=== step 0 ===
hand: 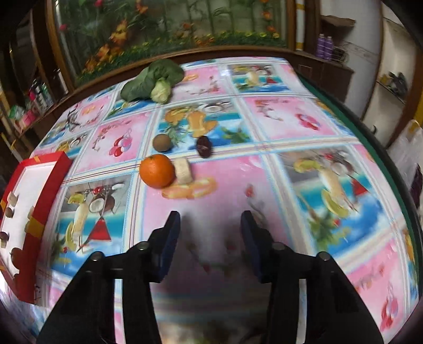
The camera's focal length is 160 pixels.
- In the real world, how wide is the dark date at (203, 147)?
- 1.7 centimetres
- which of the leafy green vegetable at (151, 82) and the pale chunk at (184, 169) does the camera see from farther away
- The leafy green vegetable
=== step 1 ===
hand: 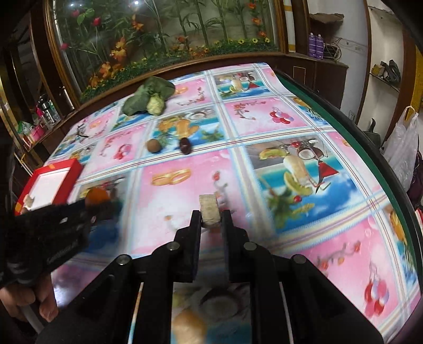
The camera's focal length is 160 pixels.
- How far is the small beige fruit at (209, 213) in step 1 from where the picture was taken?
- 11.5 centimetres
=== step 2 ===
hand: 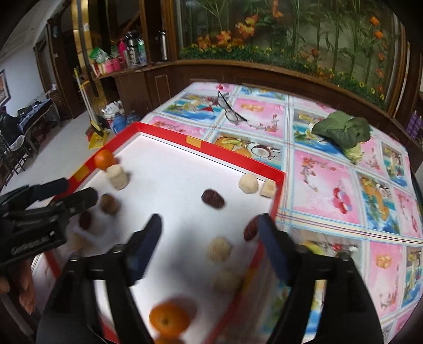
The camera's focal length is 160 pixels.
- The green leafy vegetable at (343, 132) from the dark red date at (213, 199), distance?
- 27.2 centimetres
